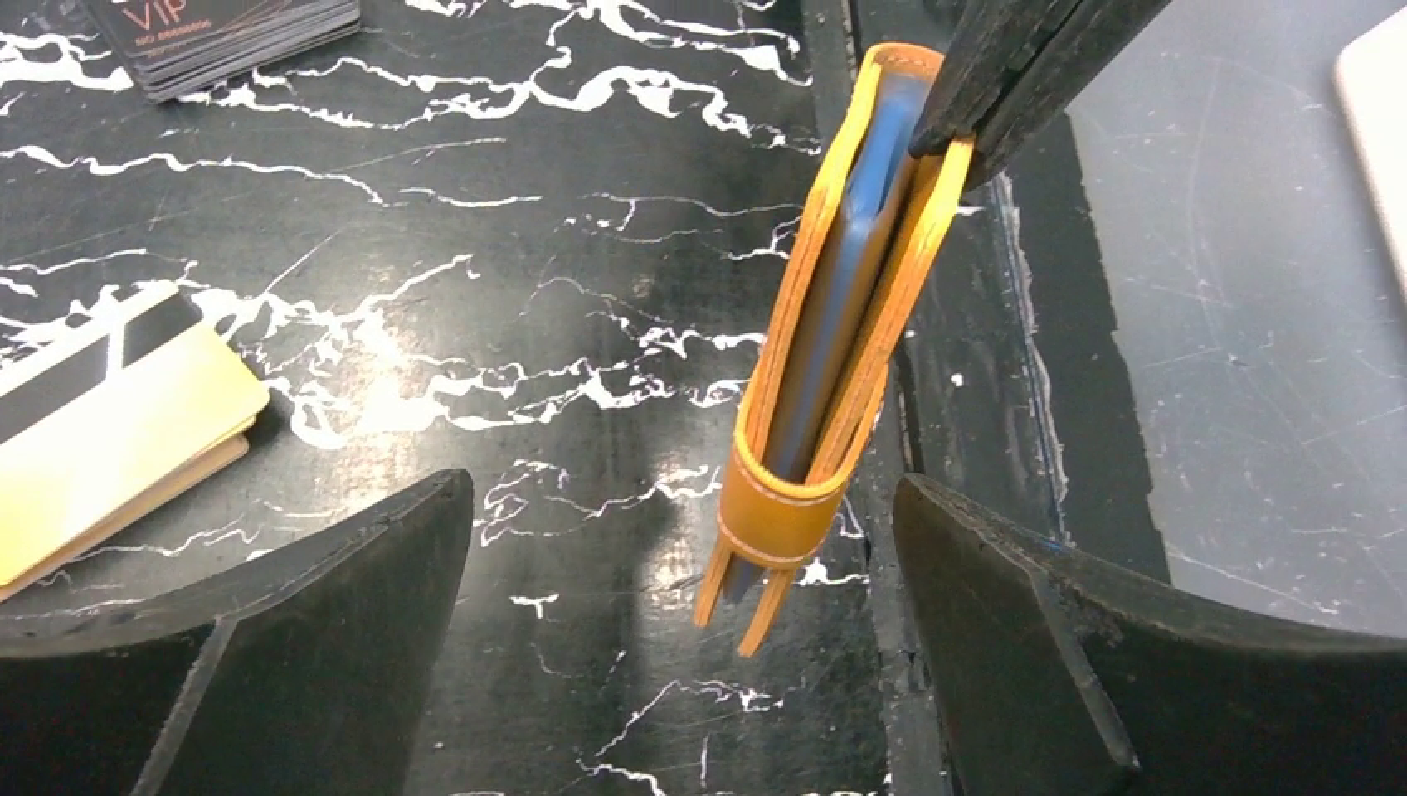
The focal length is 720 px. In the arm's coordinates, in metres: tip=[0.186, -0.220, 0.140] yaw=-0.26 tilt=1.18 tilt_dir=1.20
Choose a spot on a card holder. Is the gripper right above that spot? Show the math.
Card holder: pixel (837, 314)
Where the gripper would land: (679, 490)
Gap right in the picture ≈ 0.007 m
Gap up in the picture ≈ 0.014 m
Picture right, in the arm's axes = (cos(yaw), sin(yaw)) = (cos(-0.26), sin(-0.26)) = (0.966, -0.257)
Picture up, in the arm's axes = (-sin(yaw), cos(yaw)) = (0.257, 0.966)
Move = gap right · picture right + gap up · picture up = 0.007 · (0.966, -0.257) + 0.014 · (0.257, 0.966) = (0.010, 0.012) m
Goal = tip + move = (0.186, -0.220) + (0.010, 0.012) = (0.196, -0.208) m
Distance to move = √(0.010² + 0.012²) = 0.016 m
Lined up (within 0.02 m)? 0.016 < 0.02, so yes
